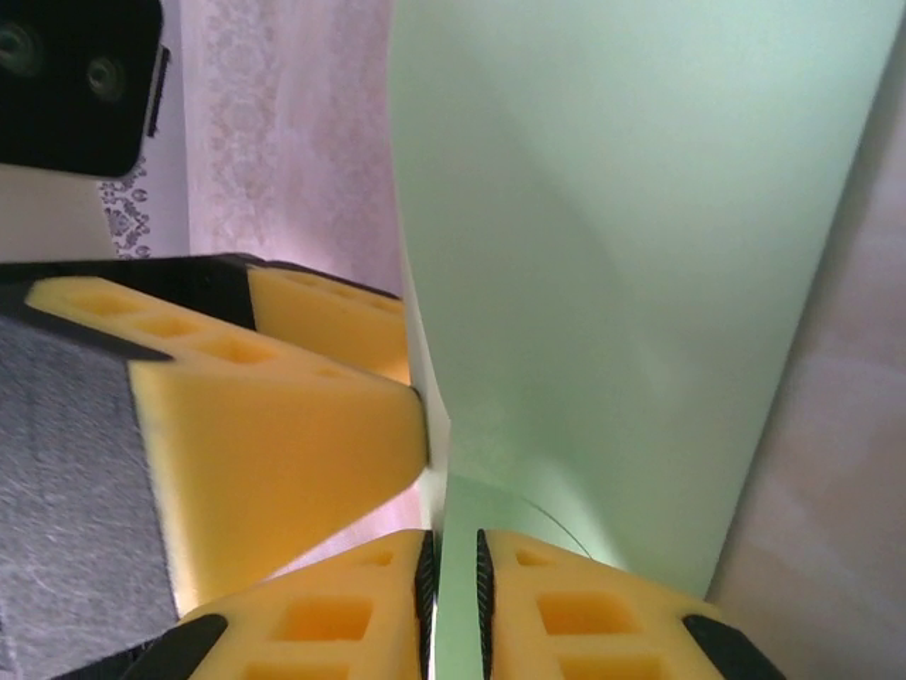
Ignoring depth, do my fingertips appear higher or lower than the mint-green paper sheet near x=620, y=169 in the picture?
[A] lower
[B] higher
[A]

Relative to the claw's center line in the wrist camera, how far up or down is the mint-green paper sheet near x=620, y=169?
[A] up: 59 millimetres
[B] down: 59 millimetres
[A]

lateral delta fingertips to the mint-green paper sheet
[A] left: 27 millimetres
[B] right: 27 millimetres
[B]

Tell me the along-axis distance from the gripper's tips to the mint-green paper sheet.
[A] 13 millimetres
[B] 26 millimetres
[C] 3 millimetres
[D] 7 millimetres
[B]

